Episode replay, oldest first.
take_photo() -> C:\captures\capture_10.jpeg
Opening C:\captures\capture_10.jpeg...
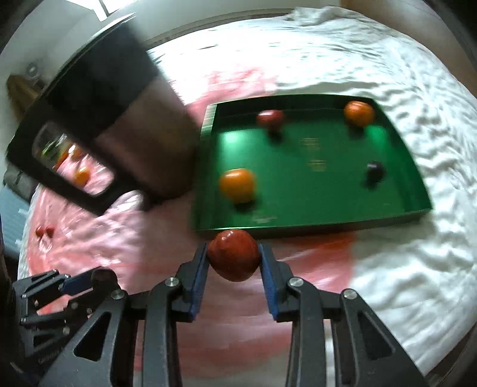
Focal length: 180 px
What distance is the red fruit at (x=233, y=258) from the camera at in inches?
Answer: It's 4.0 inches away.
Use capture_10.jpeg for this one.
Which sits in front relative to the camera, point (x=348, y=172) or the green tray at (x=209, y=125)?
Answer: Point (x=348, y=172) is closest.
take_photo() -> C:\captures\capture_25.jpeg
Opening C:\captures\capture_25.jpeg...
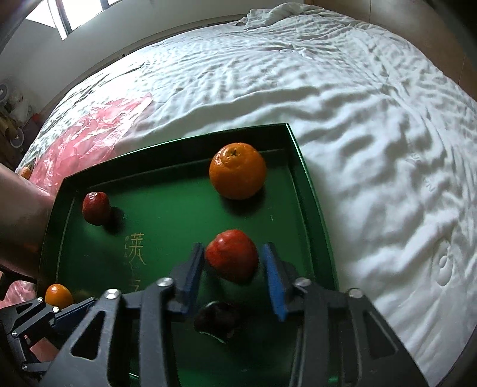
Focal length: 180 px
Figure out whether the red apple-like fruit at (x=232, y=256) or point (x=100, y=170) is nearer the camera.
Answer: The red apple-like fruit at (x=232, y=256) is closer.
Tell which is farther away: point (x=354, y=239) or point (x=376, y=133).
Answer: I think point (x=376, y=133).
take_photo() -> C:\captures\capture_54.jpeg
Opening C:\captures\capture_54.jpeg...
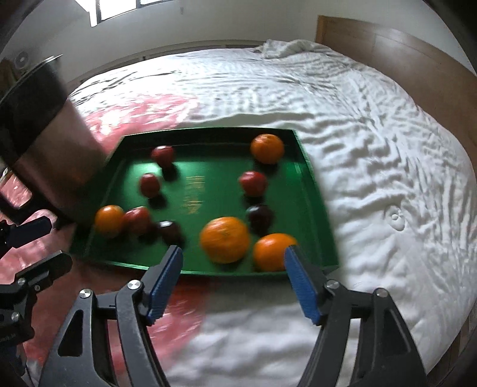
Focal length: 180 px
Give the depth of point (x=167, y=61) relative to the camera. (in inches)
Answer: The depth is 32.2 inches.
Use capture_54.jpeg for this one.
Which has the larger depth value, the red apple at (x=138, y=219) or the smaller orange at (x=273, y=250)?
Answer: The red apple lies farther out.
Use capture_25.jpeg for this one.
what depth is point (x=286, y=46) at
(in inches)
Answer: Roughly 12.8 inches from the viewpoint.
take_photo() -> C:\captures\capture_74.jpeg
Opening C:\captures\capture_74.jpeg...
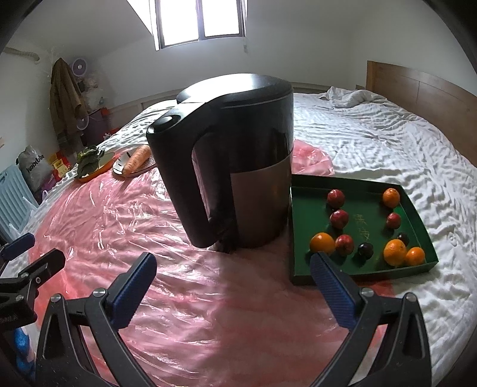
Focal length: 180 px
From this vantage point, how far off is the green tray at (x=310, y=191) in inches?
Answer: Maybe 14.2 inches.
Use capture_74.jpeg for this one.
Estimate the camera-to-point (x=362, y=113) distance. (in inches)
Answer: Close to 30.4 inches.
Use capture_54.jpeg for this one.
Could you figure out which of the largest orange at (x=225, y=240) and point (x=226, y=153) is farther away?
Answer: I think point (x=226, y=153).
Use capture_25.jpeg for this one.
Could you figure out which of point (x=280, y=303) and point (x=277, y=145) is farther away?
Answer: I think point (x=277, y=145).
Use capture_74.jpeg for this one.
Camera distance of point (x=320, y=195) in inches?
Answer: It's 13.7 inches away.
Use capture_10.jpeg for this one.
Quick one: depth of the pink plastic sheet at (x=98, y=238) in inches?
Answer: Roughly 9.0 inches.
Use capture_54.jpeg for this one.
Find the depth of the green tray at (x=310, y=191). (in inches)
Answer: Depth: 8.7 inches.
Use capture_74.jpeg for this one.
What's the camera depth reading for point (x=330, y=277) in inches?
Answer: Estimated at 3.2 inches.
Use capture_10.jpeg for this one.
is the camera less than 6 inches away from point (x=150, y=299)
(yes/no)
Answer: Yes
